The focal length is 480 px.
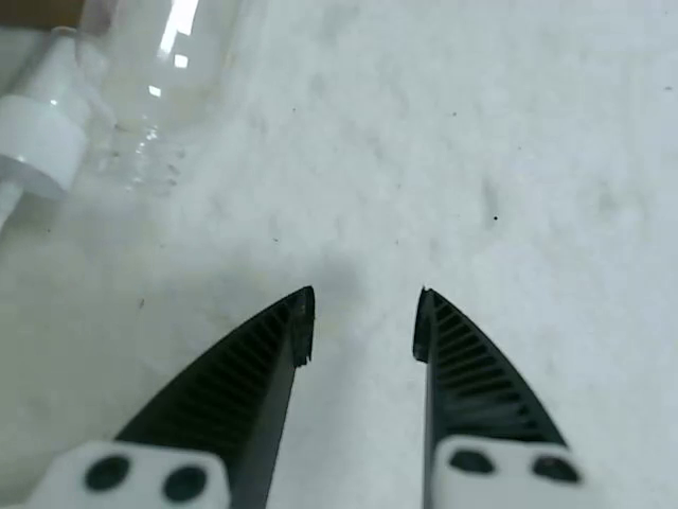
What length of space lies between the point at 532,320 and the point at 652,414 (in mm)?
51

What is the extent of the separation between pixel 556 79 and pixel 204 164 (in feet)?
0.400

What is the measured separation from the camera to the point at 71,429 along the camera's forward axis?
13.1cm

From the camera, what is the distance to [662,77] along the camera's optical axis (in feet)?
0.565

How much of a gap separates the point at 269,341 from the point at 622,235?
0.412 feet

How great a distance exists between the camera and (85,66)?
0.137 meters

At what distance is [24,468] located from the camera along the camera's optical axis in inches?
5.06

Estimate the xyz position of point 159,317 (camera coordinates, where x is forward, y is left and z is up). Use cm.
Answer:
(13.8, 5.5, -1.8)

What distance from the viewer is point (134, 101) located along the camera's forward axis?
0.143 metres

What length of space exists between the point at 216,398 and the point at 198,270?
0.059 meters

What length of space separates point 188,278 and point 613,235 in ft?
0.456

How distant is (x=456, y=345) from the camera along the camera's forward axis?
0.109 meters

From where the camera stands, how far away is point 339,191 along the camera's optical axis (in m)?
0.150

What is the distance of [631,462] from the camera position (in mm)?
154

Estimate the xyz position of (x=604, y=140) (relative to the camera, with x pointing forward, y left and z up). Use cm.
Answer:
(16.6, -8.7, 4.0)

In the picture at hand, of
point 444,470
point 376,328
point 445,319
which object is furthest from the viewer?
point 376,328

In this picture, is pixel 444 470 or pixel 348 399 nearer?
pixel 444 470

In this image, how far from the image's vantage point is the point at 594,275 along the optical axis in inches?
6.28

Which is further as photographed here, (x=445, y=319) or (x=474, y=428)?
(x=445, y=319)

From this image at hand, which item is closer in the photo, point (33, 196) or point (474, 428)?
point (474, 428)

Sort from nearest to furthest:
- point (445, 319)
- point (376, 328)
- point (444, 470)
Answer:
point (444, 470)
point (445, 319)
point (376, 328)

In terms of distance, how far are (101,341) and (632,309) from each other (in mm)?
166

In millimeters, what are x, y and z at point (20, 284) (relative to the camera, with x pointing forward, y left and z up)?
(133, 92, -8)
